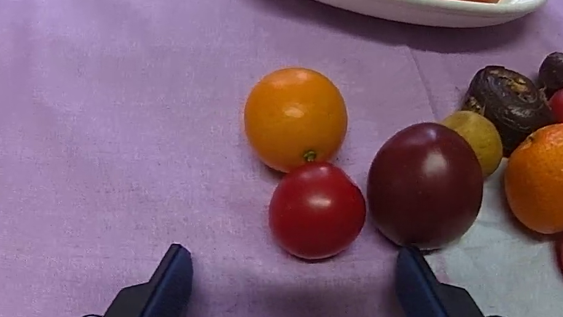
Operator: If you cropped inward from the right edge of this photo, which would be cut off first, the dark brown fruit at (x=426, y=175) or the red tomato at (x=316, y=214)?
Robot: The dark brown fruit
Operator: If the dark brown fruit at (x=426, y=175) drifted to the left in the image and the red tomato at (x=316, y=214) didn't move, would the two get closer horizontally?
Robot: Yes
